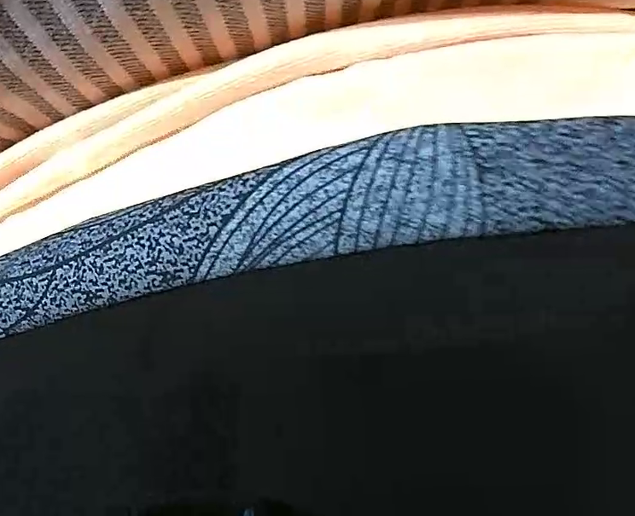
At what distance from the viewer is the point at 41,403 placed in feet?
0.46

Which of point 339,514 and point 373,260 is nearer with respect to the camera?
point 339,514

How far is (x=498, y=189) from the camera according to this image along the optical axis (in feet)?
0.47

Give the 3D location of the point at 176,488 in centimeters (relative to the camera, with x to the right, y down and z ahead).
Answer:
(-3.5, 5.8, 11.9)

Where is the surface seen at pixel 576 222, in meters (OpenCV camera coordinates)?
(0.075, -0.014, 0.139)

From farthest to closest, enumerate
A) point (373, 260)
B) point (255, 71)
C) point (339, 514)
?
point (255, 71), point (373, 260), point (339, 514)

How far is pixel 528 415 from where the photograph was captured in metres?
0.12

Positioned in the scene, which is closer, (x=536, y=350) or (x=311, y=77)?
(x=536, y=350)

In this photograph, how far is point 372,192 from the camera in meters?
0.15

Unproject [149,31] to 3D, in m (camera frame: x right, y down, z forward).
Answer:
(-0.051, -0.080, 0.161)

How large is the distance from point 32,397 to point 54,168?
0.296 feet

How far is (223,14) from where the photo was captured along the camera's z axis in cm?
16.2

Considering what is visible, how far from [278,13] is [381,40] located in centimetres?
3.5

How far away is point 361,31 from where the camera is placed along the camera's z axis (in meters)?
0.17

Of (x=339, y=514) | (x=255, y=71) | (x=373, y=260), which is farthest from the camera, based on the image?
(x=255, y=71)

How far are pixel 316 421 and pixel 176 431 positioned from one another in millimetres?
37

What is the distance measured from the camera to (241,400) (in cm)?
13.0

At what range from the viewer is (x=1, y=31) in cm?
14.1

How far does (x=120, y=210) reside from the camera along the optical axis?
164 mm

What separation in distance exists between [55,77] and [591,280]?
18.2 cm

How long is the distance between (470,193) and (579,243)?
1.34 inches

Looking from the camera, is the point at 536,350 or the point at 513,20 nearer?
the point at 536,350
